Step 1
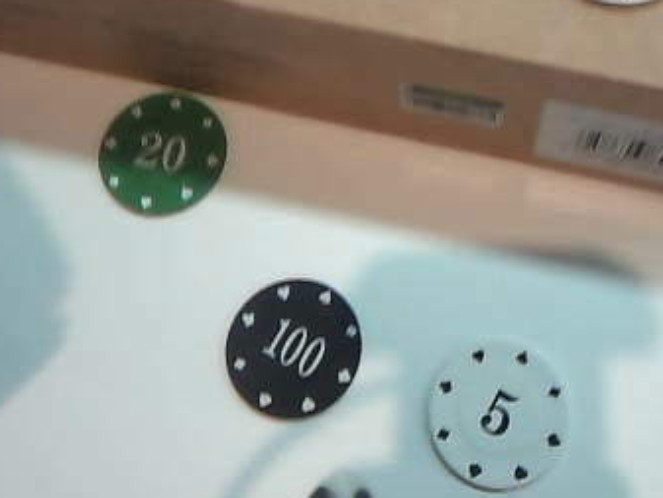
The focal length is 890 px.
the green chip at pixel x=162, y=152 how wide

Approx. 4 centimeters

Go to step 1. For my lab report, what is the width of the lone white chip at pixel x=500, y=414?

Approx. 4 centimeters

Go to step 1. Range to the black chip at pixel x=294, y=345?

Approx. 25 centimeters

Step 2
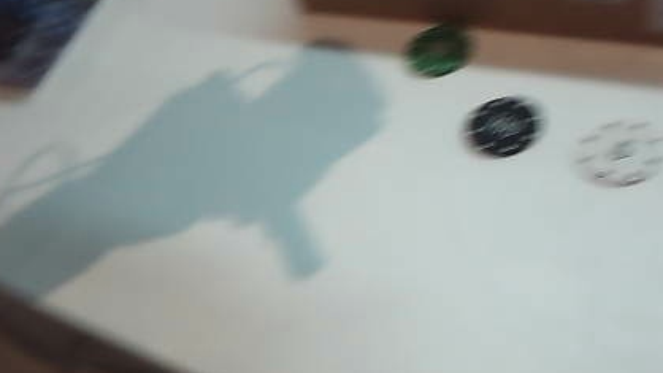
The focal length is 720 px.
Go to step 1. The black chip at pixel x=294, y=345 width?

Approx. 4 centimeters

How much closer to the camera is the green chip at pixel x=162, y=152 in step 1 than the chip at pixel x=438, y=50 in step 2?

14 centimeters

